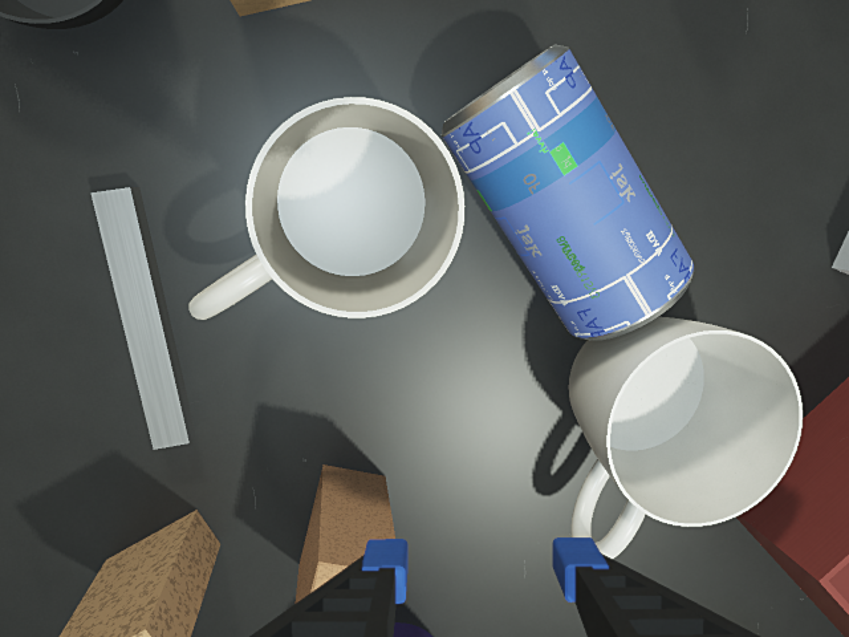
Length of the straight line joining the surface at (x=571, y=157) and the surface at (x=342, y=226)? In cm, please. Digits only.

11.8

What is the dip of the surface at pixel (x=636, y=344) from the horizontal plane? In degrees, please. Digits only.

86

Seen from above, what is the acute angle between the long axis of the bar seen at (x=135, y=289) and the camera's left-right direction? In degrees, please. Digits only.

82

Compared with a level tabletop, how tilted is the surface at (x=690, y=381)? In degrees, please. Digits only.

0

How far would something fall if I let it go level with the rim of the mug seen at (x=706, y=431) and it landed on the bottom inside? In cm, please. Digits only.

6.9

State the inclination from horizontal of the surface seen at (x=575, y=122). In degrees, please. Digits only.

19

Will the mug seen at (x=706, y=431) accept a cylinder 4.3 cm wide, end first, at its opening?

Yes.

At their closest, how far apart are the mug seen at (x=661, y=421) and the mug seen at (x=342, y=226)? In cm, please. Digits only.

9.6

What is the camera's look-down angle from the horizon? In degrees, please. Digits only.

77

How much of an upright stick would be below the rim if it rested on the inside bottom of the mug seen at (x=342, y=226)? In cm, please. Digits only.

9.1

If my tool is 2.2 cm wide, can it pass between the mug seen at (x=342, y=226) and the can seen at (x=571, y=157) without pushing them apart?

No.

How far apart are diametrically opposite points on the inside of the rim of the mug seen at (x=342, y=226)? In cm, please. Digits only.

7.5

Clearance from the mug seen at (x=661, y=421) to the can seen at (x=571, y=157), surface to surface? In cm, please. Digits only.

0.7

